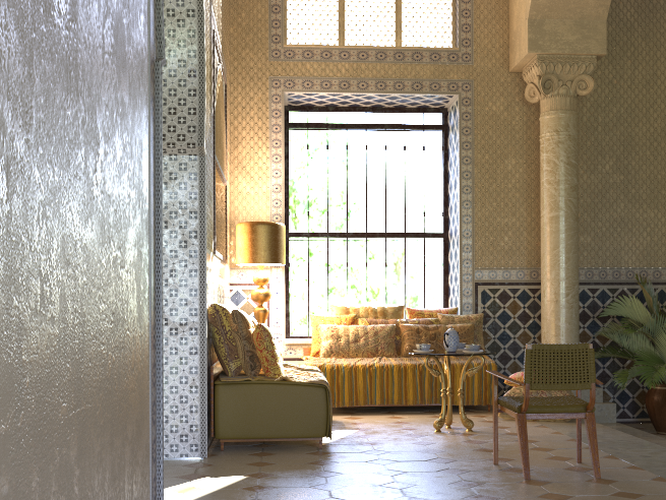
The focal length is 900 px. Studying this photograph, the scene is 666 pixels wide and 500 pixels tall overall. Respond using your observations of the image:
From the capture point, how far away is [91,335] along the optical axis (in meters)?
3.78

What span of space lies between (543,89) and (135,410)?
10326mm

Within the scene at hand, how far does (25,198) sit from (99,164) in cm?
118

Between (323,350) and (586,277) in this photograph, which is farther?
(586,277)

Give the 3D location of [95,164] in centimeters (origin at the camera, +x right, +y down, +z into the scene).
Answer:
(-102, -37, 393)

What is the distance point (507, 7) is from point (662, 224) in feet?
14.2

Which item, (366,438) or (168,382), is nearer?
(168,382)

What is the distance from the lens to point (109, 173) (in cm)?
425

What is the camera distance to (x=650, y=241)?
577 inches

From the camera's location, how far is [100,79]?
4.07m

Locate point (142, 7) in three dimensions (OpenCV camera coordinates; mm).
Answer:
(-1104, -1406, 5370)

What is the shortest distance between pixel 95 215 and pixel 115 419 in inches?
40.8

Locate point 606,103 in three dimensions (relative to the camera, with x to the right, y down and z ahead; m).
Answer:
(4.47, -2.39, 14.78)

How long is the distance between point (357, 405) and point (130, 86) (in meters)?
8.80

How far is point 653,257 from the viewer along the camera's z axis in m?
14.6

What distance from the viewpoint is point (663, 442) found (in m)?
11.2

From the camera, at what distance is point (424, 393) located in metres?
13.0

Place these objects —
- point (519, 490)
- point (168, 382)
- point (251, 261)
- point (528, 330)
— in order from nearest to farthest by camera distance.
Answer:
point (519, 490)
point (168, 382)
point (251, 261)
point (528, 330)

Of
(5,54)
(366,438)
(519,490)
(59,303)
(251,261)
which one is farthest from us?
(251,261)

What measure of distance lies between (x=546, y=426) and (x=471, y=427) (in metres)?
1.15

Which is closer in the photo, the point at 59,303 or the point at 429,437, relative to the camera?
the point at 59,303

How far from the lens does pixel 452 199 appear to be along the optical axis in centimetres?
1506

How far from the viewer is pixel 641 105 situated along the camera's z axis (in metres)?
14.8
